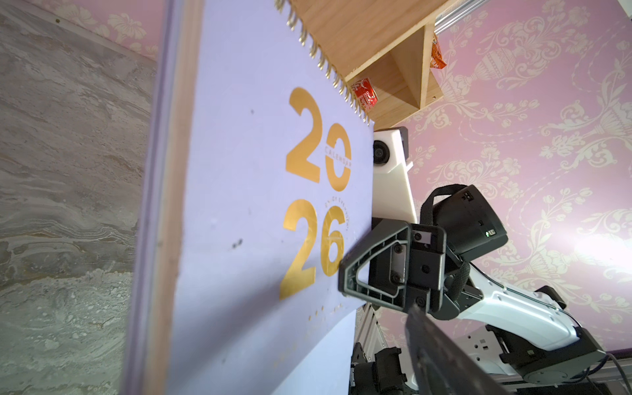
The horizontal and vertical correction to target the spiral binding is 0.8 in to the right and 3.1 in up.
